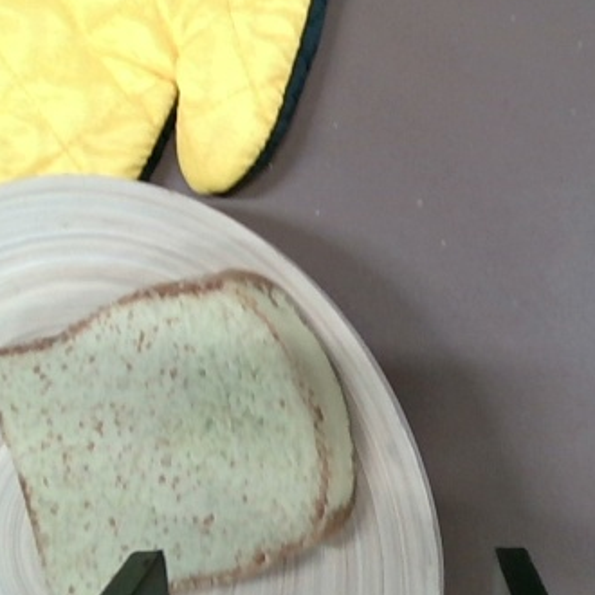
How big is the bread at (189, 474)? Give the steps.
Physical size: about 11.3 cm
Endpoints: (135, 293), (222, 582)
Size in pixels = sqrt((222 - 135)^2 + (582 - 293)^2) = 302 px
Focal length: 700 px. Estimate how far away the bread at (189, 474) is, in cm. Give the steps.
Distance from the camera = focal length * physical size / size in pixels = 700 * 11.3 / 302 = 26.2 cm
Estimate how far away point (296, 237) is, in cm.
29.1
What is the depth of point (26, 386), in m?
0.273
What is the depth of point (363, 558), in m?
0.251
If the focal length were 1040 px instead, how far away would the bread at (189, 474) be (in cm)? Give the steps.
Distance from the camera = focal length * physical size / size in pixels = 1040 * 11.3 / 302 = 38.9 cm
